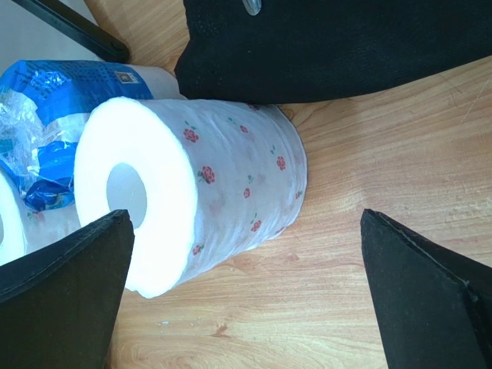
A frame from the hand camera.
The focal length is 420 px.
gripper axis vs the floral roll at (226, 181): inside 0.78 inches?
No.
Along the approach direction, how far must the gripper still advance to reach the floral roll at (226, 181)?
5.4 centimetres along the approach axis.
